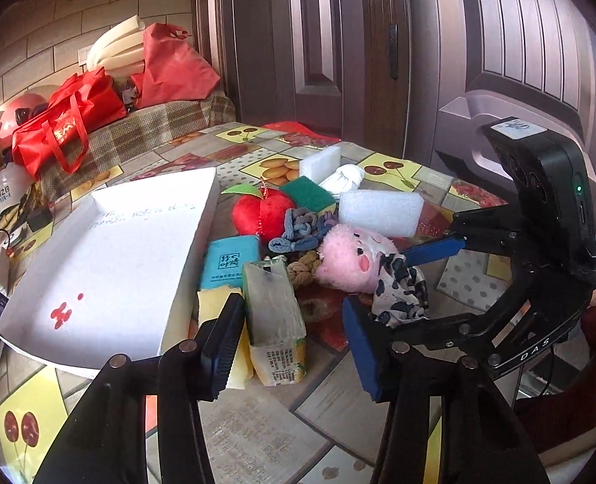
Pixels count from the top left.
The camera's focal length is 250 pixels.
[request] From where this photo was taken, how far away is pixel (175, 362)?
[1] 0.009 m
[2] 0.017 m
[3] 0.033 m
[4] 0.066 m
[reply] 4
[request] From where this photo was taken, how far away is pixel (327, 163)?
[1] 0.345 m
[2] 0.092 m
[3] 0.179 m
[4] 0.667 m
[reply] 1
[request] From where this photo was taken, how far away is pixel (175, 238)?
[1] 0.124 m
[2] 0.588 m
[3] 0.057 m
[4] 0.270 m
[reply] 4
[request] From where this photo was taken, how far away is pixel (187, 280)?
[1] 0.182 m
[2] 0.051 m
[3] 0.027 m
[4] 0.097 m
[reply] 1
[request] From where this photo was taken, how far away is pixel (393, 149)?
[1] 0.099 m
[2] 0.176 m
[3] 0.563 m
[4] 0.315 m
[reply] 3
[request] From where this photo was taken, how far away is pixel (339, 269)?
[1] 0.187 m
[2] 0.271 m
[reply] 1
